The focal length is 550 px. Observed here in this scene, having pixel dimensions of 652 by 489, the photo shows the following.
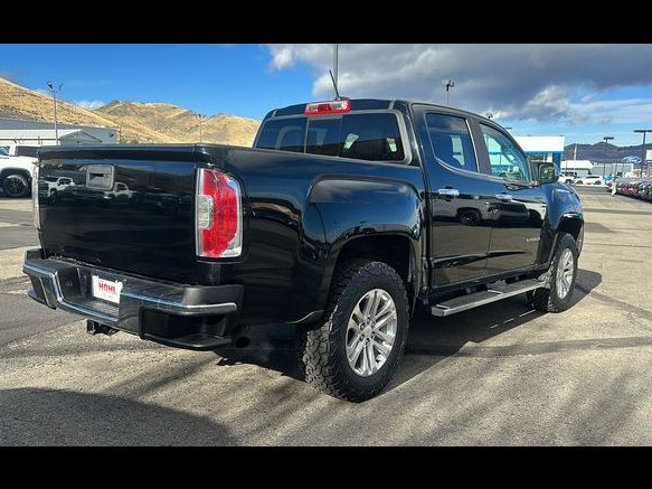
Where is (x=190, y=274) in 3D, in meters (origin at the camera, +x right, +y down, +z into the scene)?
(-0.68, 0.15, 2.74)

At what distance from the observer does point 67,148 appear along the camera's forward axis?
3398 millimetres

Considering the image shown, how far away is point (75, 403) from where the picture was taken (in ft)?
11.0

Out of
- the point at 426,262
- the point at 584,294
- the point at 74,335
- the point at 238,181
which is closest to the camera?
the point at 238,181

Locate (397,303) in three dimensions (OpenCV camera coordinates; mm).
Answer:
(479, 397, 3691)

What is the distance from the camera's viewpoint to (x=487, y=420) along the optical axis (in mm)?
3274

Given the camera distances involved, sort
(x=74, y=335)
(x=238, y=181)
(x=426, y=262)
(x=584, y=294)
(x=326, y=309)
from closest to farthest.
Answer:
1. (x=238, y=181)
2. (x=326, y=309)
3. (x=426, y=262)
4. (x=74, y=335)
5. (x=584, y=294)

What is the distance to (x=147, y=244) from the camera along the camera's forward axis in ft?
9.58

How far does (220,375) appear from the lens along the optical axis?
12.8ft

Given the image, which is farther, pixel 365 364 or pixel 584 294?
pixel 584 294

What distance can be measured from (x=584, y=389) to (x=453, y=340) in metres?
1.26

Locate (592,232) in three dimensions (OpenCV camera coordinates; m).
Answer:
(6.93, -0.32, 14.46)

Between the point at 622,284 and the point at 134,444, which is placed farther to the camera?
the point at 622,284

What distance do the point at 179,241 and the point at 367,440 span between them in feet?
4.80

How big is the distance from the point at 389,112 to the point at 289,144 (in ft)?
3.62

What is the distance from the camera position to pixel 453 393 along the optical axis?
368 centimetres

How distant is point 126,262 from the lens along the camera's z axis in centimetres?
306

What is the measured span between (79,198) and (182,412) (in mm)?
1427

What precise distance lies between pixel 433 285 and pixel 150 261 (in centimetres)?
213

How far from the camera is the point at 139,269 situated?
300cm

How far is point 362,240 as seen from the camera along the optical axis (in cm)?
353

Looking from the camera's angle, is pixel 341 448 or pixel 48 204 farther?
pixel 48 204

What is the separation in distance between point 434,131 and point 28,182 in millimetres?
19026
